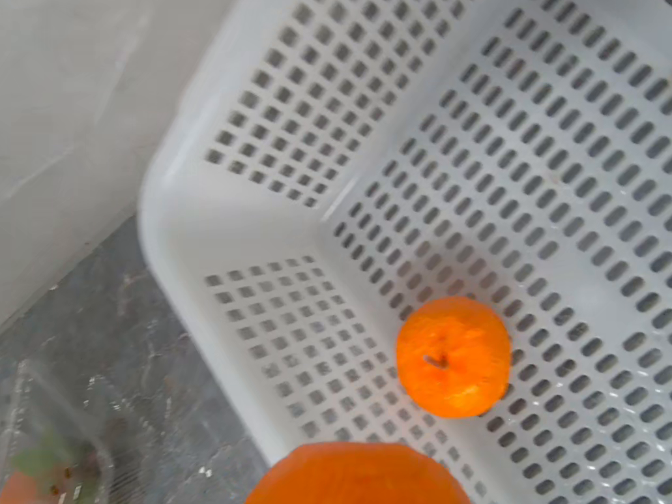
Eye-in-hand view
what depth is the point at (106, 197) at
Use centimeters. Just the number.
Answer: 36.2
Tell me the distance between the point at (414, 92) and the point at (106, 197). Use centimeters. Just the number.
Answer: 25.2
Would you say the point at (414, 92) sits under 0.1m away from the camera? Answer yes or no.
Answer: no
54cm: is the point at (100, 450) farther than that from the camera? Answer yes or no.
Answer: no
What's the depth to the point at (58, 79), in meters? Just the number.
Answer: 0.257
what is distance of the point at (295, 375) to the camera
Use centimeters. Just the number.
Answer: 20.6
